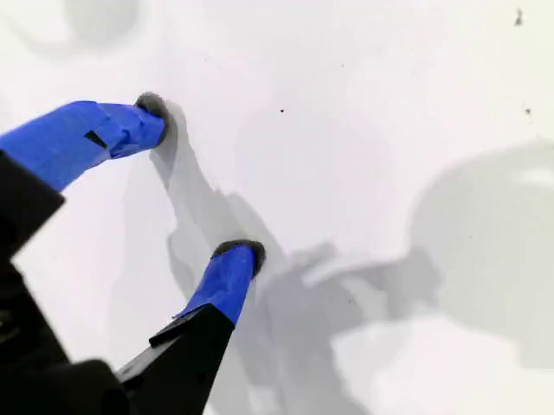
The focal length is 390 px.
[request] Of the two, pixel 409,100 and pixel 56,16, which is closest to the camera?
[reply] pixel 409,100
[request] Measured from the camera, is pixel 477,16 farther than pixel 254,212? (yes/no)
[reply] no
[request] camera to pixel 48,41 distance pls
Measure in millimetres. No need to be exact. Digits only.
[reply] 152
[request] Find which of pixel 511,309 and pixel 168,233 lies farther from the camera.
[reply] pixel 168,233
